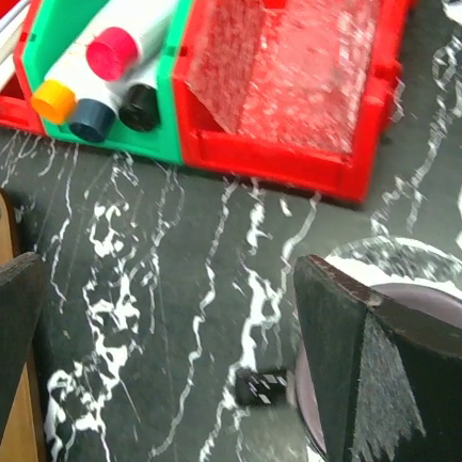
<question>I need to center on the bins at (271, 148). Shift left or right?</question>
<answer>Right</answer>
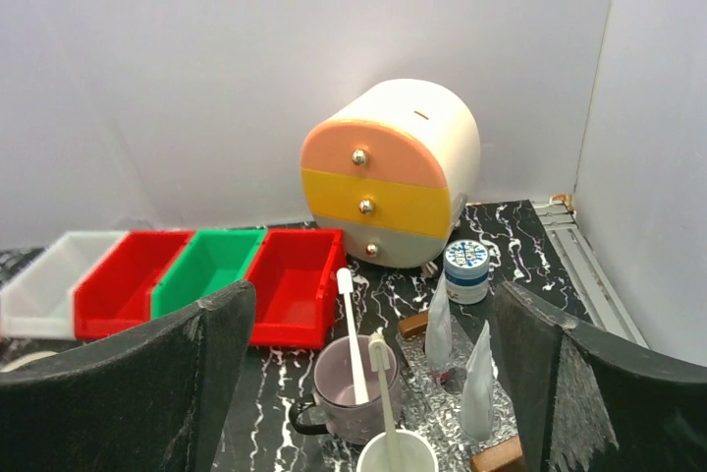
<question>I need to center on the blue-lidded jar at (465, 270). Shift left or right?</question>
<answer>Right</answer>
